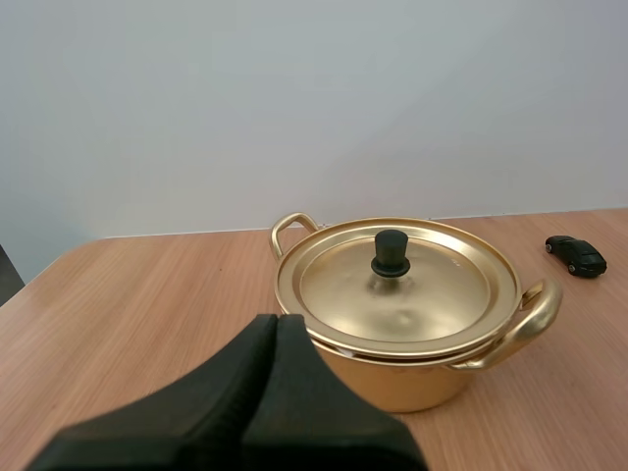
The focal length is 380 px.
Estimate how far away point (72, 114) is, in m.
0.439
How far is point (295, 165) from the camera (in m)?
0.468
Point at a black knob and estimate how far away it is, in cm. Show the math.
Pixel: (391, 254)
Edge pixels: (390, 230), (390, 277)
Apparent span = 277 - 230 = 47 px
Real span ~ 3.3 cm
Depth = focal length * real span / apparent span = 380 * 3.3 / 47 = 26.7 cm
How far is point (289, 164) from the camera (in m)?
0.467
